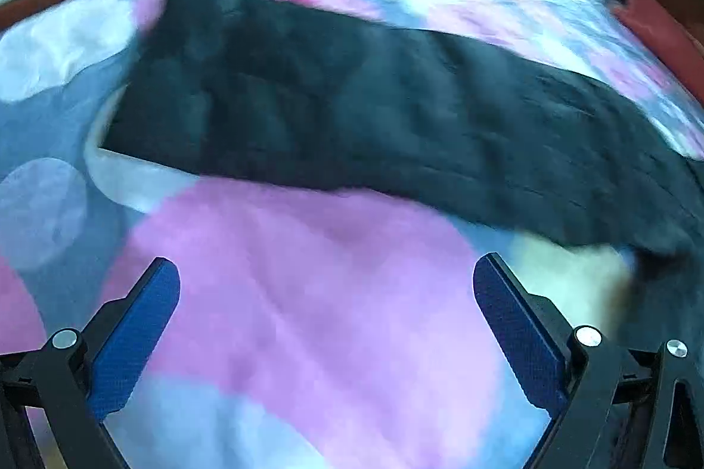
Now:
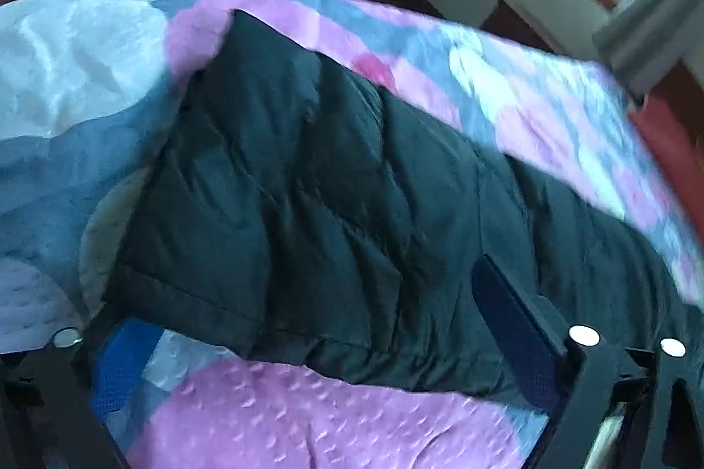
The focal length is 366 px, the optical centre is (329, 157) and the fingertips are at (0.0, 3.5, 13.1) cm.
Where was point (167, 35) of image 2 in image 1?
[135, 9]
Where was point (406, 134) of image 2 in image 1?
[313, 24]
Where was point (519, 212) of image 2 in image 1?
[442, 65]
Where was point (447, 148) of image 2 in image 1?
[355, 29]
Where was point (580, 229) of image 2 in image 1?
[514, 75]
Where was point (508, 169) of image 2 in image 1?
[426, 38]
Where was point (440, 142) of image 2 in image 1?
[347, 26]
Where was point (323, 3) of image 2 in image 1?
out of view
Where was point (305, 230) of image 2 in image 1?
[238, 90]
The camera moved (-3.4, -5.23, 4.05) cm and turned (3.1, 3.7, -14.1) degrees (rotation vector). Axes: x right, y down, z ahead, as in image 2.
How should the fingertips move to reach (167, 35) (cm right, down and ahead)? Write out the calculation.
Same point in image 1: (135, 9)
Lens distortion: too large to triangulate
Estimated depth ~ 14.2 cm
Right of the camera ~ -7.1 cm
Down from the camera ~ -5.3 cm
From the fingertips = (right, down, depth) - fingertips = (-7.1, -5.3, 14.2) - (0.0, 3.5, 13.1) = (-7.1, -8.8, 1.1) cm
Between the fingers? no
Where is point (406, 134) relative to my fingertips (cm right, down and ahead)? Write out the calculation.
Same point in image 1: (313, 24)
Lens distortion: too large to triangulate
Estimated depth ~ 13.9 cm
Right of the camera = (x - centre x) * depth / focal length = (406 - 329) * 13.9 / 366 = 2.9 cm
Down from the camera = (y - centre y) * depth / focal length = (134 - 157) * 13.9 / 366 = -0.9 cm
From the fingertips = (right, down, depth) - fingertips = (2.9, -0.9, 13.9) - (0.0, 3.5, 13.1) = (2.9, -4.4, 0.8) cm
Between the fingers? no
